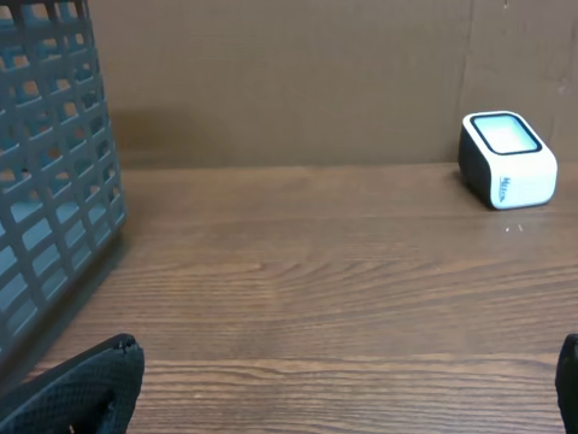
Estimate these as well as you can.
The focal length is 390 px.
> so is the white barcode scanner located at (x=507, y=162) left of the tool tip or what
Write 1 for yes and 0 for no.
0
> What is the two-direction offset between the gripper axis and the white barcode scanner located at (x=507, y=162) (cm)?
19.6 cm right, 7.5 cm down
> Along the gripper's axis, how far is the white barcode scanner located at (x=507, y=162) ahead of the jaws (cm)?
38.4 cm
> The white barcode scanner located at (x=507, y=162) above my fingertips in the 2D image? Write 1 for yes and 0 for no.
1
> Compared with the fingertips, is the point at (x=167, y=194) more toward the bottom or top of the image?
top
